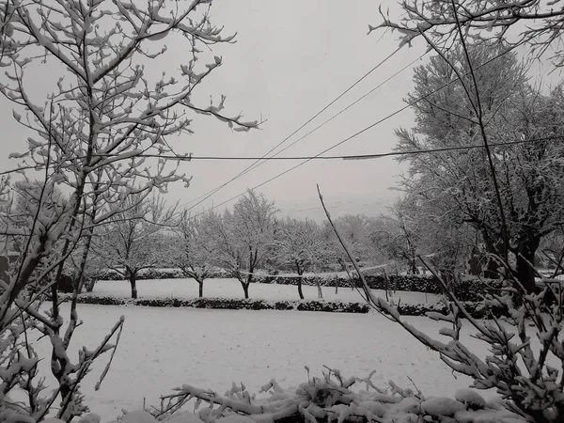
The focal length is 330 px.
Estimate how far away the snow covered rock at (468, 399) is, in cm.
164.2
